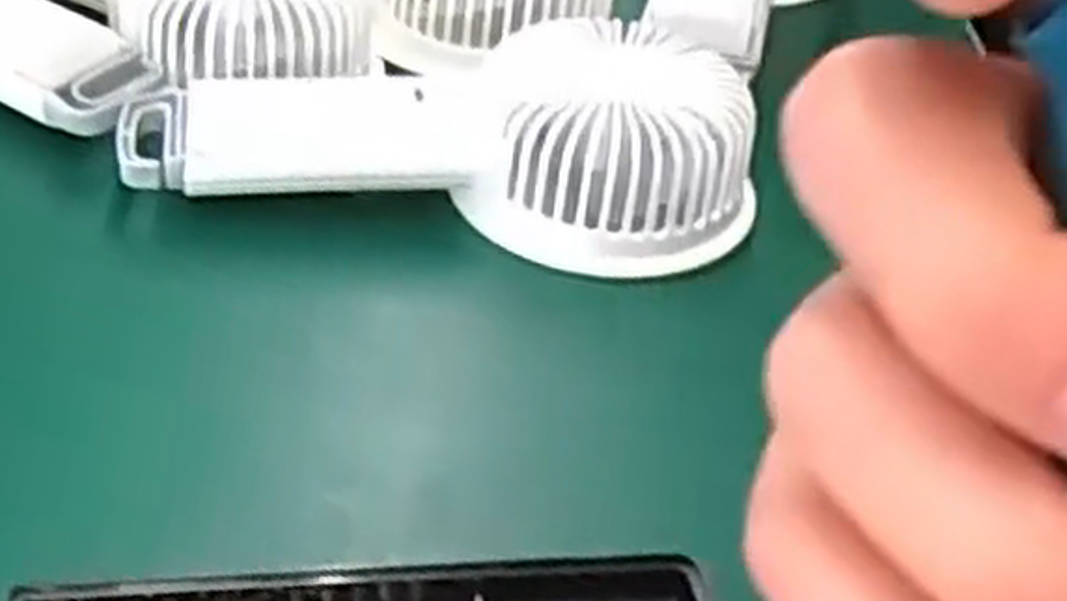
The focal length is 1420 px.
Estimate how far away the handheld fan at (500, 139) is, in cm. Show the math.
Edges: (118, 151), (754, 151)
Real size ≈ 18.9 cm
Size in the image = 754 - 118 = 636 px
Distance from the camera = focal length · real size / size in the image = 1420 · 18.9 / 636 = 42.2 cm
